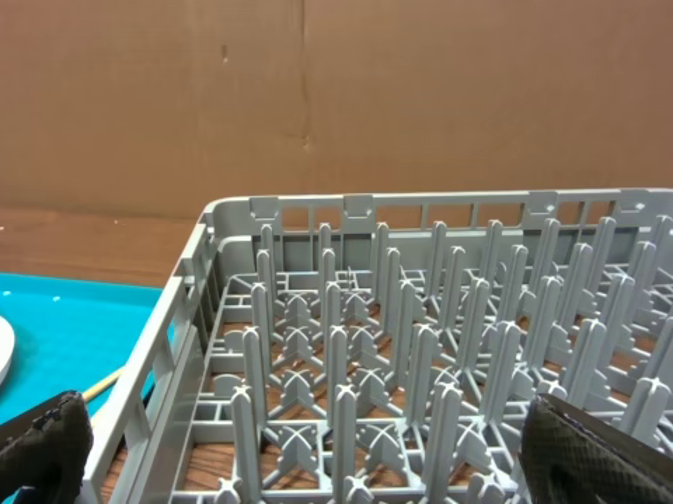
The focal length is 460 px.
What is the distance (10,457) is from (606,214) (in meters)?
0.537

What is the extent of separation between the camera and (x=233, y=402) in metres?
0.239

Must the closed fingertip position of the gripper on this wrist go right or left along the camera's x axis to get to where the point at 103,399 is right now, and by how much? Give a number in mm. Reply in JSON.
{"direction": "left", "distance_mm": 171}

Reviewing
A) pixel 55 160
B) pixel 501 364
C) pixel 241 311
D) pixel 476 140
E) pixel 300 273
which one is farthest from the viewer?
pixel 55 160

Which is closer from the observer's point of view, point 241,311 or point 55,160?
point 241,311

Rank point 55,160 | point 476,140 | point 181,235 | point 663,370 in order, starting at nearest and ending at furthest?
1. point 663,370
2. point 476,140
3. point 181,235
4. point 55,160

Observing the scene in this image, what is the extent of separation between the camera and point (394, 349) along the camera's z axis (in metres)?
0.351

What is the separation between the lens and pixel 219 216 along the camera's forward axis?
1.459 feet

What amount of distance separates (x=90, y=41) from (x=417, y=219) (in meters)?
0.490

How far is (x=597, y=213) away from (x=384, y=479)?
36.9cm

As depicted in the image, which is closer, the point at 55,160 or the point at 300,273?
the point at 300,273

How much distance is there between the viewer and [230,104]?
22.99 inches

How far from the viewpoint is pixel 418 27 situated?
0.512 metres

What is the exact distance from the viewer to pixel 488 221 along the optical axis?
0.489 m

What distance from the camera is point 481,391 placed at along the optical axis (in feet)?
1.151

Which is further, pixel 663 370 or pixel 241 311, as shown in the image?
pixel 241 311

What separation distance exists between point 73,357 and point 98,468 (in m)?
0.241

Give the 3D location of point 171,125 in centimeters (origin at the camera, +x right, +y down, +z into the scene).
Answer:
(-22.7, -17.5, 61.0)

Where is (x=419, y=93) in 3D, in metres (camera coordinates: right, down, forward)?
(0.097, -0.187, 0.541)

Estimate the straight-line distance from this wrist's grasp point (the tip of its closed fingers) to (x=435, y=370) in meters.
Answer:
0.264

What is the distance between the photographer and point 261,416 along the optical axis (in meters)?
0.299

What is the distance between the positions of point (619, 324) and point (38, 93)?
2.499 ft

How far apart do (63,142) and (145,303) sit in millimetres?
366

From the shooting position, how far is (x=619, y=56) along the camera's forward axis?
493 millimetres

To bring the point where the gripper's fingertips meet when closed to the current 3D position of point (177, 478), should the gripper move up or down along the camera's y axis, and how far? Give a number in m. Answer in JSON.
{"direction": "down", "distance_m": 0.103}

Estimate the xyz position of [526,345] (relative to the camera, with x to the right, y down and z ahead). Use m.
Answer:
(0.148, 0.073, 0.367)

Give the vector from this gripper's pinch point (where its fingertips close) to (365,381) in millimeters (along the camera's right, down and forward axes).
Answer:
(27, 58, 232)
